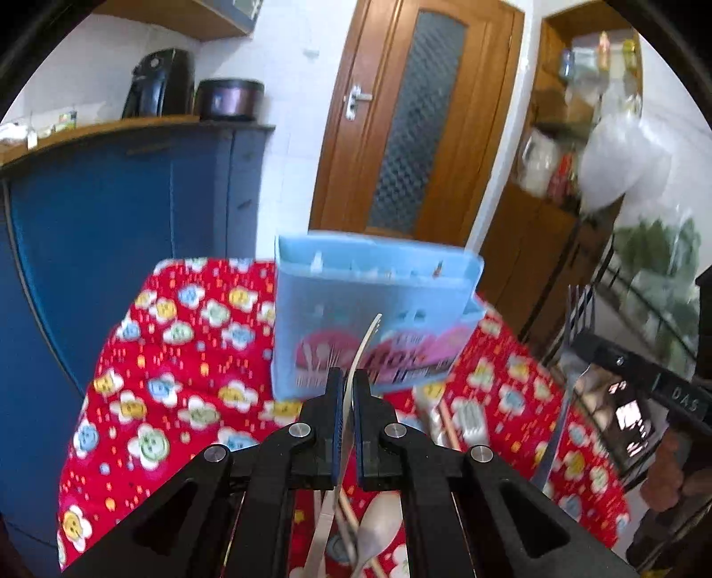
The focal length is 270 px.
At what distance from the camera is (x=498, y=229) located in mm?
1154

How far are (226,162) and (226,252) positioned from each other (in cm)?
39.6

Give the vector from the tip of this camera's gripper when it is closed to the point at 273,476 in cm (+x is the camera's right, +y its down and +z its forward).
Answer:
(-2.0, 1.0, -7.2)

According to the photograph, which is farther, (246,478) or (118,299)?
(118,299)

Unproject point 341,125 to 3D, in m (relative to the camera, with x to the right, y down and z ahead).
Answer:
(-0.041, -0.848, 1.103)

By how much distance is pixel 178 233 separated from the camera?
0.675 meters

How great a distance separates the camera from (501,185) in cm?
116.9

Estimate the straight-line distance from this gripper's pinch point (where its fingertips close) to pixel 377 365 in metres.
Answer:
0.099

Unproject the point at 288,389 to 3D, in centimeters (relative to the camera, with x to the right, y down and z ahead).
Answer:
(-5.5, 7.5, 23.0)

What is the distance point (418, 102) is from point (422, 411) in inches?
53.16

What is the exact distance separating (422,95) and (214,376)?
4.593 feet

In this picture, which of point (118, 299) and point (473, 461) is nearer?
point (473, 461)

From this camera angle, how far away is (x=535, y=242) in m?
0.868

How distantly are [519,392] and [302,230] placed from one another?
1359 millimetres

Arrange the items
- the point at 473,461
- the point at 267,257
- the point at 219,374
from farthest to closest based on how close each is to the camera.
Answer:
the point at 267,257 → the point at 219,374 → the point at 473,461

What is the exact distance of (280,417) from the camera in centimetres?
20.9

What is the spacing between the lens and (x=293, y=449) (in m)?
0.071

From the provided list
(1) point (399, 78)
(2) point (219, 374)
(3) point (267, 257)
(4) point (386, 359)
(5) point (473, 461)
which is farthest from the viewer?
(3) point (267, 257)

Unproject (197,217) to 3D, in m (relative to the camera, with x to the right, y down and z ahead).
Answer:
(-0.498, -0.285, 0.765)

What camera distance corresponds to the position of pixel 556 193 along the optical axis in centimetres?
78.8

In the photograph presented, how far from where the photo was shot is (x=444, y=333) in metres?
0.227

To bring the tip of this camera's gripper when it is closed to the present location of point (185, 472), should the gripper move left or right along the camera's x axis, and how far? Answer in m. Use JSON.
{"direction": "left", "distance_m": 0.045}

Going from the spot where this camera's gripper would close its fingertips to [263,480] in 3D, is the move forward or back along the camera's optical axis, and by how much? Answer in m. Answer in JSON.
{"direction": "back", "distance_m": 0.074}

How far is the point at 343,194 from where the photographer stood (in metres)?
1.301

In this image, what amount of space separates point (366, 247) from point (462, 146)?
1293 mm

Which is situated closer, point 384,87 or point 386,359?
point 386,359

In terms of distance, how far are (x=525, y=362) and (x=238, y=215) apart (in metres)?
1.192
